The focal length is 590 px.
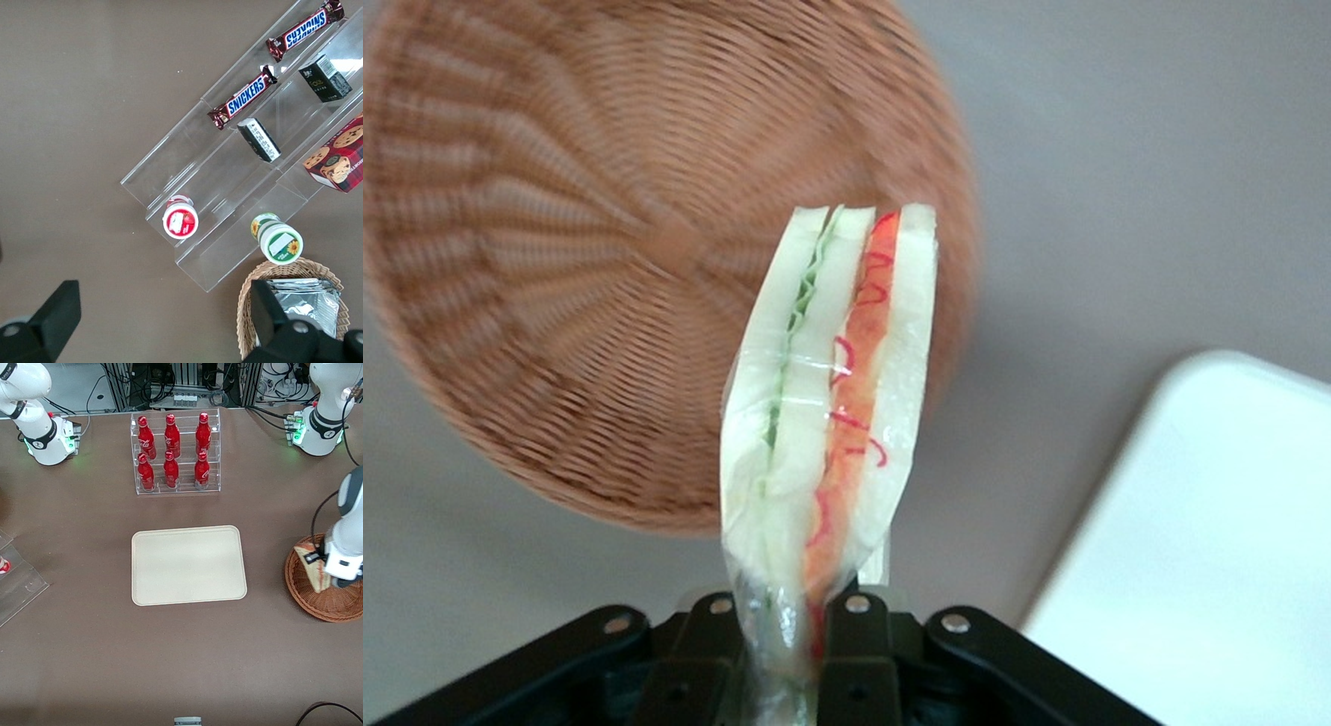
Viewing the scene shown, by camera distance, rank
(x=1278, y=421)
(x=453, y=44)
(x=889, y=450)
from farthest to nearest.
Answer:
(x=1278, y=421) > (x=453, y=44) > (x=889, y=450)

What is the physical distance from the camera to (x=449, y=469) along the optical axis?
1.231ft

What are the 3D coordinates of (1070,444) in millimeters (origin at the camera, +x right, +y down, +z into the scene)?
(125, 42, 334)

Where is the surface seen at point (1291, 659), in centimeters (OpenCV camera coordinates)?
(27.3, 17.9, 36.3)

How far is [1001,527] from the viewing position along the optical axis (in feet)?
1.163

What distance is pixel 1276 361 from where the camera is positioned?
1.021ft

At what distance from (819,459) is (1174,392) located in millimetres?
262

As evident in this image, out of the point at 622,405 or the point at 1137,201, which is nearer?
the point at 1137,201

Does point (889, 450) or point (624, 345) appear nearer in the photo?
point (889, 450)

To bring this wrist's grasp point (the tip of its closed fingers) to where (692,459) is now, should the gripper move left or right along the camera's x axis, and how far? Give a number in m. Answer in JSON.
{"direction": "left", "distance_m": 0.077}

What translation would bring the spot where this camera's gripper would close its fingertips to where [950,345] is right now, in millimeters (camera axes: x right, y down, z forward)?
(57, -64, 100)

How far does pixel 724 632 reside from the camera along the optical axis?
10.8 centimetres

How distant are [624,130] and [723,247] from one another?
7.4 centimetres

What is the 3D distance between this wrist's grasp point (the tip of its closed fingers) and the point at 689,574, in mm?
254

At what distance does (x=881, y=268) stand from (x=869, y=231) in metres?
0.021

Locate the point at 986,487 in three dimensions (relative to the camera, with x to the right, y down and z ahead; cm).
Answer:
(8.0, 6.9, 34.7)

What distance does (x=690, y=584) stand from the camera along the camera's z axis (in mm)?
387

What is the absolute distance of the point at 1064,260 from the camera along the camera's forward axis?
30.4cm

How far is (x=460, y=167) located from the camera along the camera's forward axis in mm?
295

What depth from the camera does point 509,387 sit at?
32.0cm

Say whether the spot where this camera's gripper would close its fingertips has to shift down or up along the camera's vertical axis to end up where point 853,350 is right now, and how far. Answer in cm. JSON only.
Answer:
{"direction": "up", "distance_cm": 5.7}

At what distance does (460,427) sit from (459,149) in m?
0.141

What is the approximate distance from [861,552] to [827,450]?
2.3cm

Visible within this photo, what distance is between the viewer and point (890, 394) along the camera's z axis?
0.454 feet

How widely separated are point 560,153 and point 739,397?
9.22 inches

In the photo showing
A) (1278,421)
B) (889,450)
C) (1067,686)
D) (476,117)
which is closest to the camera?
(1067,686)
